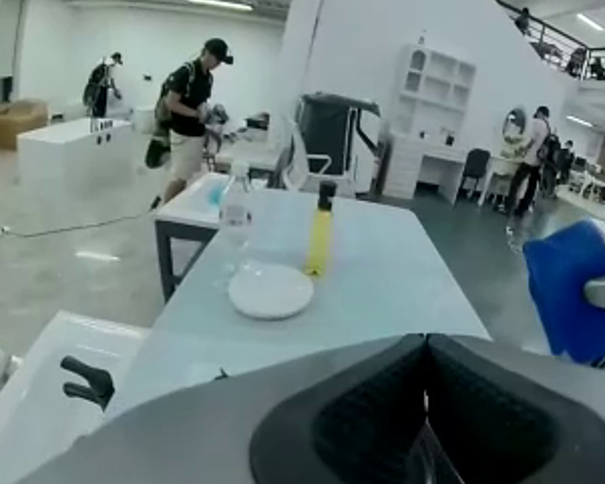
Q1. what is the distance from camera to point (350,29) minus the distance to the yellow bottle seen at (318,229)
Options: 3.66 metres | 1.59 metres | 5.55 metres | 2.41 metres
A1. 2.41 metres

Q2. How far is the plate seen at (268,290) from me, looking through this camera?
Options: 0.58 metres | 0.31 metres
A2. 0.58 metres

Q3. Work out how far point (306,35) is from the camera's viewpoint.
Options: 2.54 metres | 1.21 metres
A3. 2.54 metres

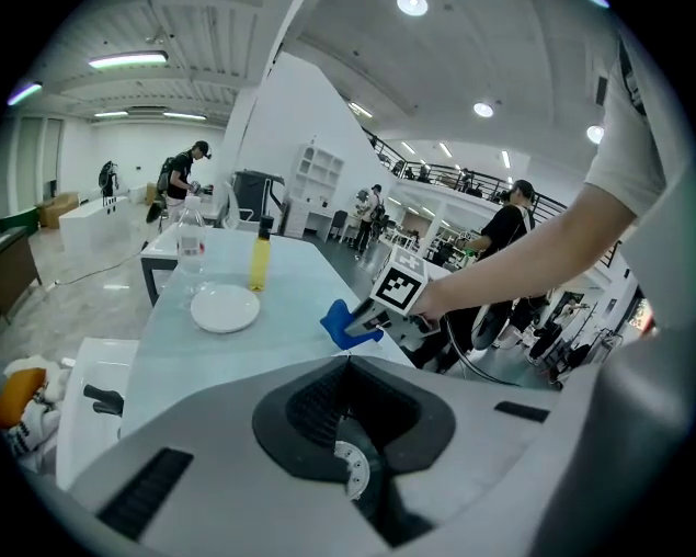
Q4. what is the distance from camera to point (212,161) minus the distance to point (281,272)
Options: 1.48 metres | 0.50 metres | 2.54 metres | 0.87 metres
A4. 2.54 metres

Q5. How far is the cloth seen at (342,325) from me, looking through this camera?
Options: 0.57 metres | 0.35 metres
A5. 0.35 metres

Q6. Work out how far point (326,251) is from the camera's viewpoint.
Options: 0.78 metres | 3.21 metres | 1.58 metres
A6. 3.21 metres

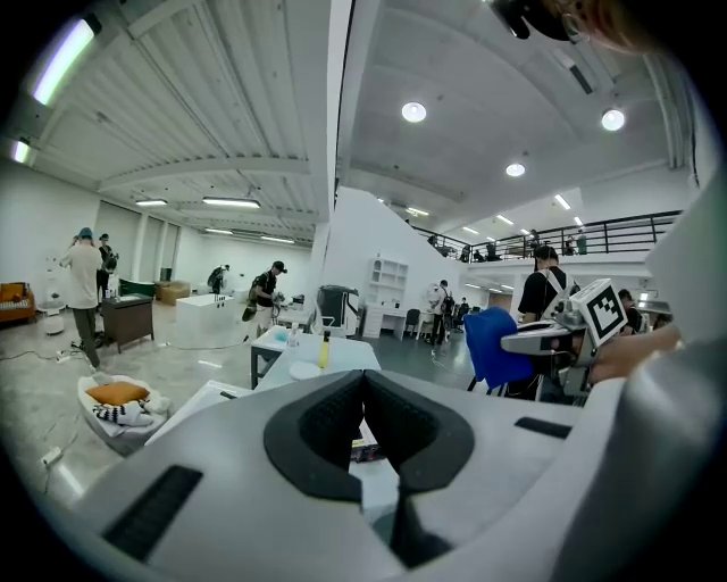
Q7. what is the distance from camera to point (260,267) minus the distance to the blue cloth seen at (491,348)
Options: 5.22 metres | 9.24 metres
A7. 5.22 metres

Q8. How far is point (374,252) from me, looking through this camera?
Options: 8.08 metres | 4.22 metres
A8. 4.22 metres

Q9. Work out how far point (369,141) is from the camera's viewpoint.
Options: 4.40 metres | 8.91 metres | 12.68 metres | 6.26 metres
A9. 4.40 metres

